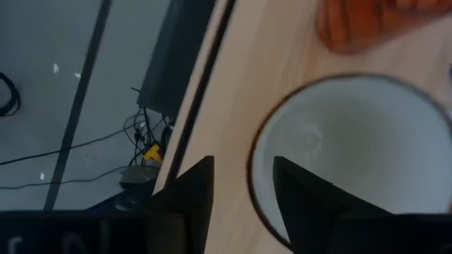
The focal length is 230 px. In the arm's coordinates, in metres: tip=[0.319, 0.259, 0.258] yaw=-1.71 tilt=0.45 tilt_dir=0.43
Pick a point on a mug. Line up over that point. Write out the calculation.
Mug: at (353, 155)
Spot straight below the gripper: (268, 151)
Error right in the picture ~ 0.075 m
Error up in the picture ~ -0.002 m
Picture right, in the arm's axes = (cos(yaw), sin(yaw)) = (cos(-1.71), sin(-1.71)) = (-0.139, -0.990)
Picture up, in the arm's axes = (-sin(yaw), cos(yaw)) = (0.990, -0.139)
Move = error right * picture right + error up * picture up = 0.075 * (-0.139, -0.990) + (-0.002) * (0.990, -0.139) = (-0.012, -0.074) m
Target = tip + move = (0.319, 0.259) + (-0.012, -0.074) = (0.307, 0.185) m
Distance to move = sqrt((-0.012)**2 + (-0.074)**2) = 0.075 m
Lined up before the move (within 0.02 m)? 0.075 >= 0.02, so no
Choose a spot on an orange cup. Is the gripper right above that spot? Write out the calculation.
Orange cup: at (381, 20)
Spot straight below the gripper: (268, 151)
Error right in the picture ~ 0.067 m
Error up in the picture ~ 0.077 m
Picture right, in the arm's axes = (cos(yaw), sin(yaw)) = (cos(-1.71), sin(-1.71)) = (-0.139, -0.990)
Picture up, in the arm's axes = (-sin(yaw), cos(yaw)) = (0.990, -0.139)
Move = error right * picture right + error up * picture up = 0.067 * (-0.139, -0.990) + 0.077 * (0.990, -0.139) = (0.067, -0.077) m
Target = tip + move = (0.319, 0.259) + (0.067, -0.077) = (0.386, 0.182) m
Distance to move = sqrt(0.067**2 + (-0.077)**2) = 0.102 m
Lined up (within 0.02 m)? 0.102 >= 0.02, so no
